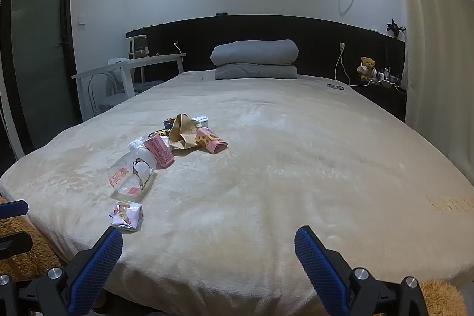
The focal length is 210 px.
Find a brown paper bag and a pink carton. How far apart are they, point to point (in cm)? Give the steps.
Brown paper bag: at (183, 133), depth ≈ 44.5 cm
Pink carton: at (159, 147), depth ≈ 39.9 cm
Offset in the image plane ≈ 5.3 cm
Depth offset = 44.5 - 39.9 = 4.6 cm
Total distance = √(offset in the image plane² + depth offset²) = √(5.3² + 4.6²) = 7.0 cm
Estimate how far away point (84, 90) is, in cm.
143.7
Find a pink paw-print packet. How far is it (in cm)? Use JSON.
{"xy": [209, 140], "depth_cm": 41.6}
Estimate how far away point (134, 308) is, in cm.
58.7
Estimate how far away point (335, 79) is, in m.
1.595
